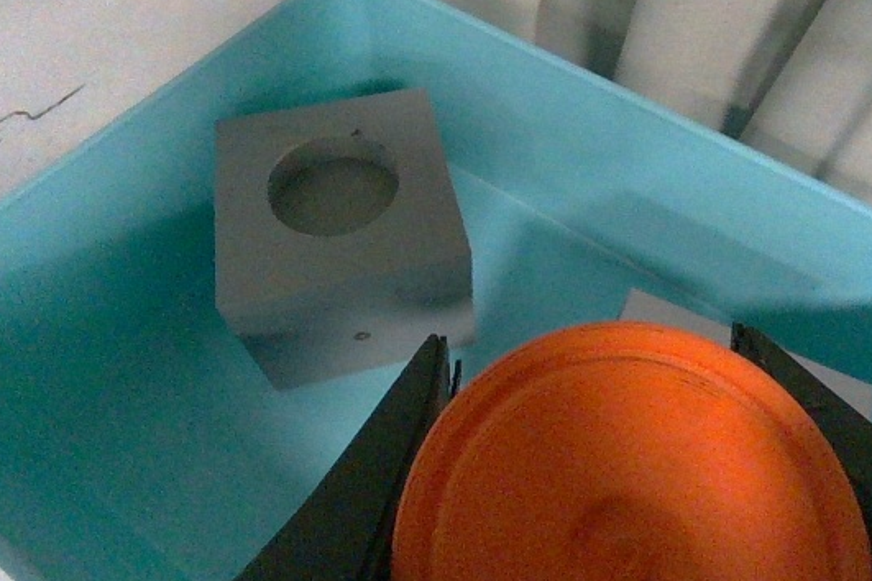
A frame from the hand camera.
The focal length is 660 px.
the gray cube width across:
8.9 centimeters.
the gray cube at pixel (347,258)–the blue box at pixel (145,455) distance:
12.5 centimeters.
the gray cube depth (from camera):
23.8 centimeters.
